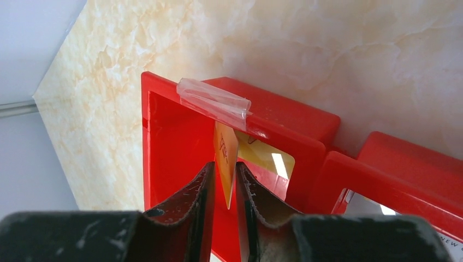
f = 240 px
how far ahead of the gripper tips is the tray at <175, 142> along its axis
0.034 meters
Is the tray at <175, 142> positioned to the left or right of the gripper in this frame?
left
